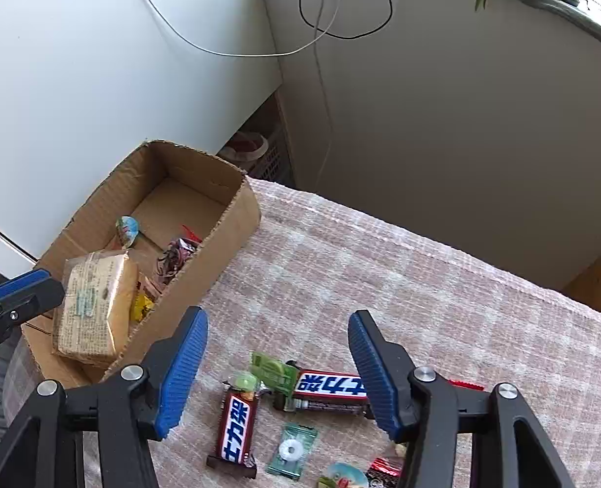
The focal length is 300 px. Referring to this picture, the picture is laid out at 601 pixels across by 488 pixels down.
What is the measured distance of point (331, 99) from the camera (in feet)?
2.005

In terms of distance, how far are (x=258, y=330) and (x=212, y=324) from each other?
43mm

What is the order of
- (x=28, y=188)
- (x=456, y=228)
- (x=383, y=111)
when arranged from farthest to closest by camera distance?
(x=456, y=228), (x=383, y=111), (x=28, y=188)

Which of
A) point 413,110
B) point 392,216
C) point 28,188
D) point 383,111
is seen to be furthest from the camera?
point 392,216

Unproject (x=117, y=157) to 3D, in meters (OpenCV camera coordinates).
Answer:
(-0.258, -0.124, 0.361)

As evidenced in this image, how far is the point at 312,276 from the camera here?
26.6 centimetres

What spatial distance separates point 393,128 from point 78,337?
25.54 inches

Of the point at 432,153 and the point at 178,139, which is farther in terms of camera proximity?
the point at 432,153

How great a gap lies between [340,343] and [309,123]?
1.999 feet

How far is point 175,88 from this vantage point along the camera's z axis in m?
0.403

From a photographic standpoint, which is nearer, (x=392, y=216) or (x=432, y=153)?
(x=432, y=153)

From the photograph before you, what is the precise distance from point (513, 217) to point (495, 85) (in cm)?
33.9

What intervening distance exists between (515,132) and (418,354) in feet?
1.611

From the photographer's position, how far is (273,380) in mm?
211

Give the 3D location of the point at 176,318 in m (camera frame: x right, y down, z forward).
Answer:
(-0.105, 0.065, 0.238)

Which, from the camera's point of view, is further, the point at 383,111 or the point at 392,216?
the point at 392,216

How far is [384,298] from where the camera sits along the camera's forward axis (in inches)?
9.75

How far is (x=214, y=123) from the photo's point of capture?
518 millimetres

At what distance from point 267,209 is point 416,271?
0.158 meters

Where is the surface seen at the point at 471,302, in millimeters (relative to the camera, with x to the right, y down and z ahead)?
(152, 51, 233)

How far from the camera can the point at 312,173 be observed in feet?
2.850

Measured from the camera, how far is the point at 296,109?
696 millimetres

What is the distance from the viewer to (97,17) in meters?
0.230
